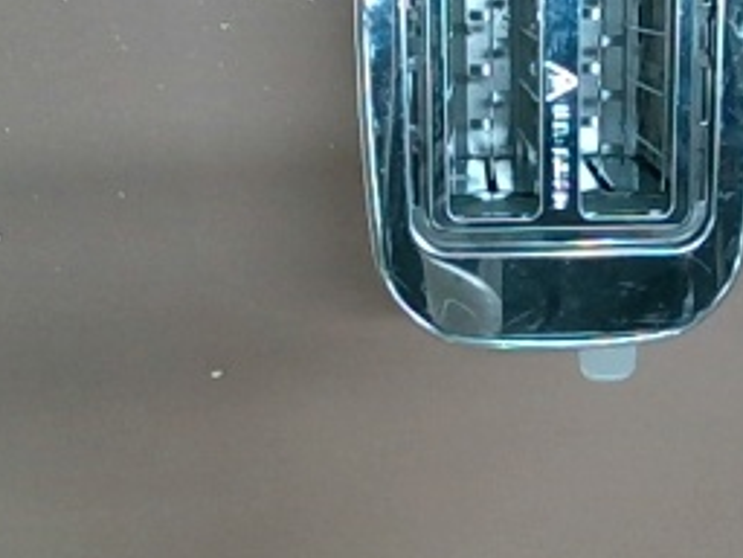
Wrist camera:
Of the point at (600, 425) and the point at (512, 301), the point at (512, 301) is higher.
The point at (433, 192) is 17.7 centimeters above the table.
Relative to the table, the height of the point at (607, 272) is 17.9 centimeters.
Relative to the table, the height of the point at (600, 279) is 17.9 centimeters.
